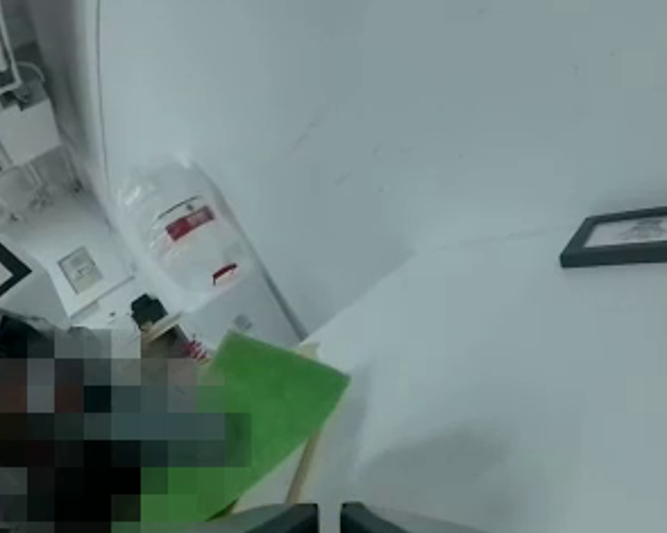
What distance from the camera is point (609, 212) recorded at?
13.84 inches

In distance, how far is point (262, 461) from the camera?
0.144m

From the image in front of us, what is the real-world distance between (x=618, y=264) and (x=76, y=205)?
575.0cm

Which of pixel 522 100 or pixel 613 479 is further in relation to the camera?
pixel 522 100

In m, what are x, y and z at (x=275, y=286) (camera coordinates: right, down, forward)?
(-0.210, 0.071, 1.238)

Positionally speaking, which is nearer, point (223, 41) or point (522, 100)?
point (522, 100)

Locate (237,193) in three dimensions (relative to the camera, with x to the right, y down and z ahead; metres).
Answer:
(-0.312, -0.242, 1.109)

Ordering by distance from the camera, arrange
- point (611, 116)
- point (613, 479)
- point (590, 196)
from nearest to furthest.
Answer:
point (613, 479) < point (611, 116) < point (590, 196)

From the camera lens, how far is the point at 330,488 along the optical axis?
20.5cm

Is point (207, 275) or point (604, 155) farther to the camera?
point (207, 275)

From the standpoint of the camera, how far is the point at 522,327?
0.872 ft

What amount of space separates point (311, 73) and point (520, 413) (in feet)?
2.100

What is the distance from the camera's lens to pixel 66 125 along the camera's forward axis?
3.173 m

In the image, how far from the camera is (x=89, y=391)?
0.128 meters

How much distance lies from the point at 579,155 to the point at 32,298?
0.511 m

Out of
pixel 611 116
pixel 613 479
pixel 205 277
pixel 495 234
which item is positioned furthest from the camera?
pixel 205 277

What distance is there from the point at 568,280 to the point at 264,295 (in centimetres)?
105.0

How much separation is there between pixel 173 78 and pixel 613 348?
51.31 inches

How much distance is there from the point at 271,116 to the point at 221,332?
0.719 metres

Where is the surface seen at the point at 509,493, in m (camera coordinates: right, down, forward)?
(0.093, 0.114, 0.141)

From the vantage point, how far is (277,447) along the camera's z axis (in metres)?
0.149

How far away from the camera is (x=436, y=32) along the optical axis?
0.415 m

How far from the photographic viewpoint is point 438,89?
0.456m
